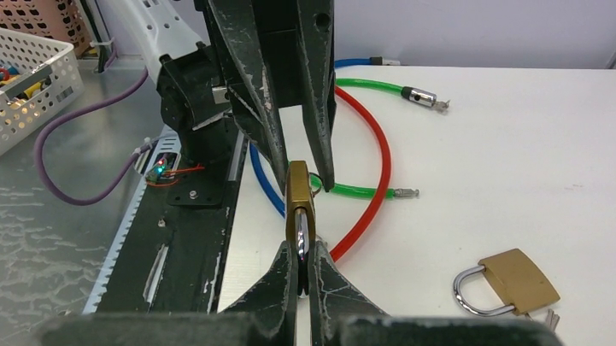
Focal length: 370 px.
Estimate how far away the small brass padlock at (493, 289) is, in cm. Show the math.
Real span ≈ 9.6 cm
Endpoints: (458, 301), (542, 273)
Span in pixels = √((542 − 458)² + (301 − 273)²) = 89 px
Depth = focal length × real span ÷ span in pixels = 370 × 9.6 ÷ 89 = 39.9 cm
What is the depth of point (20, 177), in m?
0.495
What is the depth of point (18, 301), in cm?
37.3
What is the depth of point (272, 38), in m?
0.206
